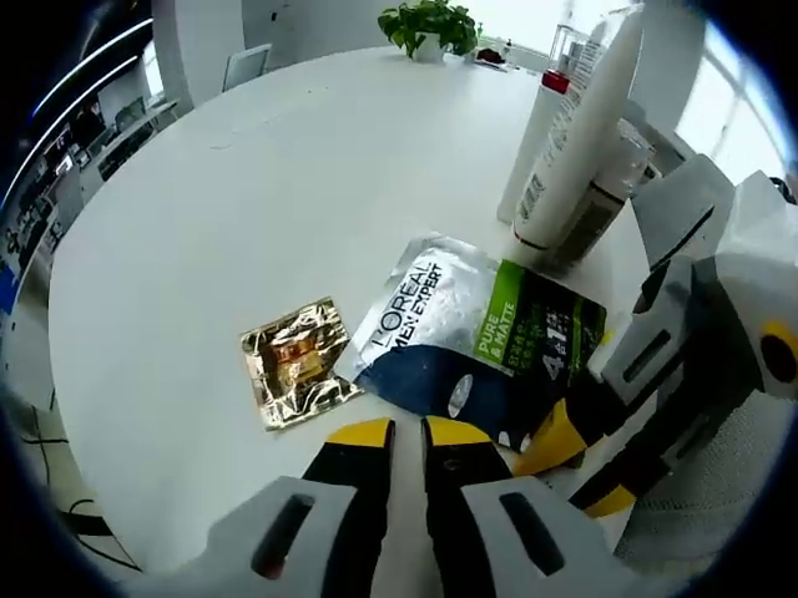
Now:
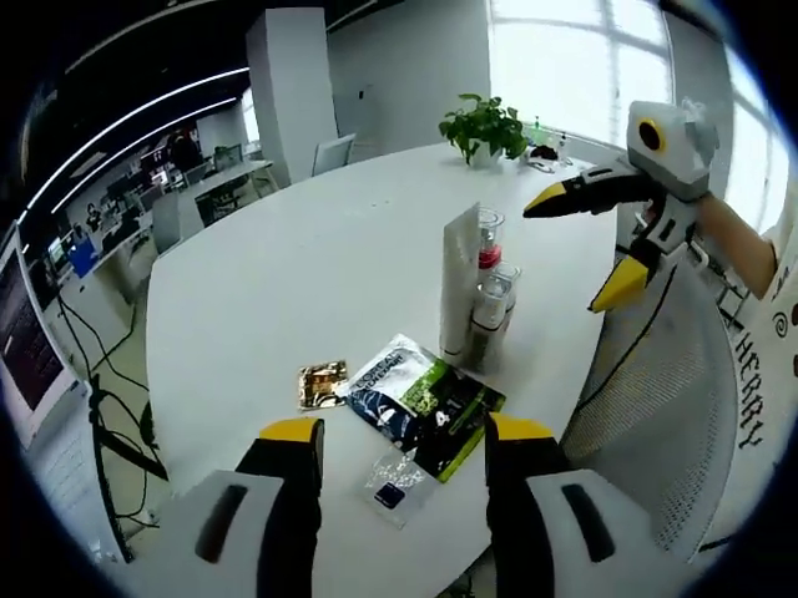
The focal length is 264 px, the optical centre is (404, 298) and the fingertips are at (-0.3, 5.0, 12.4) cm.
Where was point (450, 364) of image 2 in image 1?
[527, 267]
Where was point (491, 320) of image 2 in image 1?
[624, 187]
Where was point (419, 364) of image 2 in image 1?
[477, 276]
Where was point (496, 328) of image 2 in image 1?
[627, 199]
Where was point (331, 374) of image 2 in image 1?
[311, 334]
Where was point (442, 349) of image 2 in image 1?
[520, 242]
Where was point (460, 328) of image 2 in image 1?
[573, 201]
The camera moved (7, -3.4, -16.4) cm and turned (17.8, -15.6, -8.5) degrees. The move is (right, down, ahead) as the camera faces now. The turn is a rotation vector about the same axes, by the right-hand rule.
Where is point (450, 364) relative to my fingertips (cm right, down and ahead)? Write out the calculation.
Match in image 1: (527, 267)
Lens distortion: small
Without the rotation = (527, 267) rotated by (-17.8, 15.6, 8.5) degrees = (633, 381)
Shift in x = 633 - 450 = 183 px
Pixels from centre = 633 - 404 = 229 px
Depth = (focal length * move right - pixels from centre * move ahead) / shift = (264 * 7 - 229 * (-16.4)) / 183 = (1848 - (-3755.6)) / 183 = 5603.6 / 183 = 30.6 cm
Right of the camera: about 5.5 cm
Down from the camera: about 8.0 cm
From the fingertips = (right, down, depth) - fingertips = (5.5, 8.0, 30.6) - (-0.3, 5.0, 12.4) = (5.8, 3.0, 18.2) cm
Would the fingertips close on that exact spot? no
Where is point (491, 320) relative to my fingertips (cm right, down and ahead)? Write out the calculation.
Match in image 1: (624, 187)
Lens distortion: too large to triangulate
Depth by eye: about 23.5 cm
Right of the camera: about 8.1 cm
Down from the camera: about 2.1 cm
From the fingertips = (right, down, depth) - fingertips = (8.1, 2.1, 23.5) - (-0.3, 5.0, 12.4) = (8.4, -2.9, 11.1) cm
Would the fingertips close on that exact spot? no
